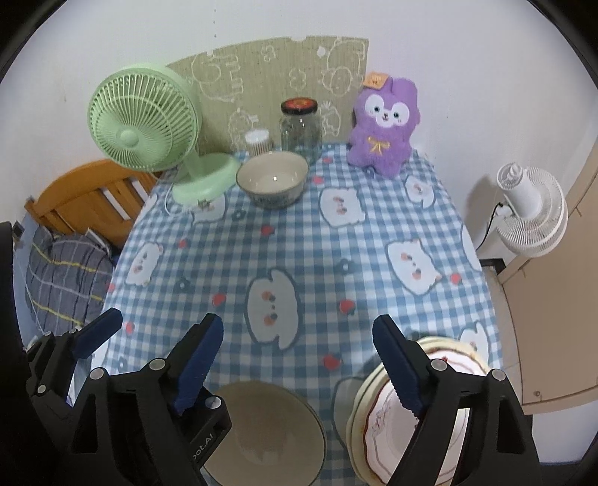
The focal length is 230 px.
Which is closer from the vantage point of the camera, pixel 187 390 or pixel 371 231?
pixel 187 390

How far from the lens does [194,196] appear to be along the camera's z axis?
0.44 meters

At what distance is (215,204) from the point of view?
0.43 m

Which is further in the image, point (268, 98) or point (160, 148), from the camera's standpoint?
point (268, 98)

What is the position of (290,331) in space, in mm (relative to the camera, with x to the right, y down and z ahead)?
(-8, 99, 296)

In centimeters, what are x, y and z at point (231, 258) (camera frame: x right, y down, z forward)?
(-10.6, 0.3, 36.5)

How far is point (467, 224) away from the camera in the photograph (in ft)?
2.46

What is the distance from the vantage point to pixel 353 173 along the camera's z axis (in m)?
0.45

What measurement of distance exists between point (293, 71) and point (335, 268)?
1.334 feet

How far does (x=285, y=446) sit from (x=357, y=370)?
5.38 inches

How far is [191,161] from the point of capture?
422 mm

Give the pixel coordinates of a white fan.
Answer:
[530, 209]

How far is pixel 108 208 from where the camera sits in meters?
0.64

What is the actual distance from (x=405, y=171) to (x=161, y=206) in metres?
0.56

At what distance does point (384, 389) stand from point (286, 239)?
0.27m

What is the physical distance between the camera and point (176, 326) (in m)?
0.31

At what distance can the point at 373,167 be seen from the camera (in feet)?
1.50

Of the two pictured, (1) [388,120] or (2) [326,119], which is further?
(2) [326,119]
